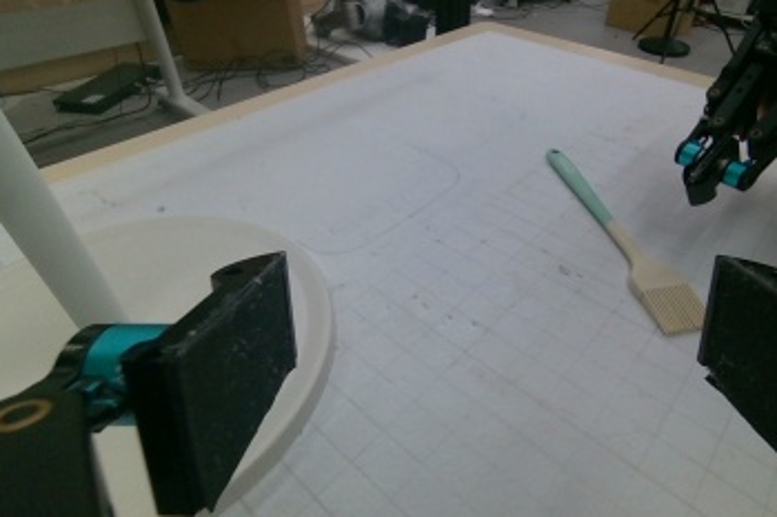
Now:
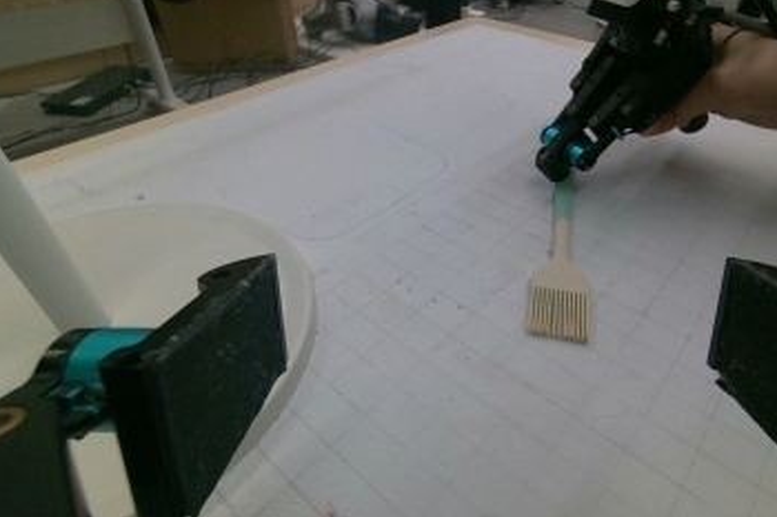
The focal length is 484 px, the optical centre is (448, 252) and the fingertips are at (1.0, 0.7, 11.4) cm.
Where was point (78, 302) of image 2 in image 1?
[103, 305]
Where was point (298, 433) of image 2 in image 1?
[320, 448]
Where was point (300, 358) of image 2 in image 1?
[322, 373]
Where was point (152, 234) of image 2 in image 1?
[175, 247]
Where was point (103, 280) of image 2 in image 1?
[129, 293]
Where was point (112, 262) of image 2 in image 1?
[137, 275]
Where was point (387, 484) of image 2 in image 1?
[406, 500]
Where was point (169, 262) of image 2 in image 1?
[193, 276]
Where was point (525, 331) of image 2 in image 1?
[537, 349]
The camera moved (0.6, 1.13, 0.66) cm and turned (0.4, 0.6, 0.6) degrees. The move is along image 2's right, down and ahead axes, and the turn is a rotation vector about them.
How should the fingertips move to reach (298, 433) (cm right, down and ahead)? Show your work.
Same point in image 1: (320, 448)
Lens distortion: small
With the camera's turn undone = (320, 448) rotated by (-0.4, -0.6, -0.6) degrees = (316, 454)
Disparity in y = 454 - 433 = 21 px
Pixels from centre = 454 - 252 = 202 px
Depth = (focal length * move down - pixels from centre * move ahead) / disparity = (484 * 1.13 - 202 * 0.66) / 21 = (546.92 - 133.32) / 21 = 413.6 / 21 = 19.7 cm
Right of the camera ≈ -6.2 cm
Down from the camera ≈ 7.5 cm
Offset = (right, down, depth) - fingertips = (-6.2, 7.5, 19.7) - (1.0, 0.7, 11.4) = (-7.2, 6.8, 8.3) cm
Between the fingers? no
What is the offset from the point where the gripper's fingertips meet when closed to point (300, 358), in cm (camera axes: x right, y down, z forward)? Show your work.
Same point in image 1: (322, 373)
Lens distortion: small
With the camera's turn undone = (322, 373) rotated by (-0.4, -0.6, -0.6) degrees = (318, 378)
Disparity in y = 378 - 358 = 20 px
Pixels from centre = 378 - 252 = 126 px
Depth = (focal length * move down - pixels from centre * move ahead) / disparity = (484 * 1.13 - 126 * 0.66) / 20 = (546.92 - 83.16) / 20 = 463.76 / 20 = 23.2 cm
Right of the camera = (x - centre x) * depth / focal length = (300 - 448) * 23.2 / 484 = -7.1 cm
Down from the camera = (y - centre y) * depth / focal length = (358 - 252) * 23.2 / 484 = 5.1 cm
Offset = (right, down, depth) - fingertips = (-7.1, 5.1, 23.2) - (1.0, 0.7, 11.4) = (-8.1, 4.4, 11.8) cm
Between the fingers? no
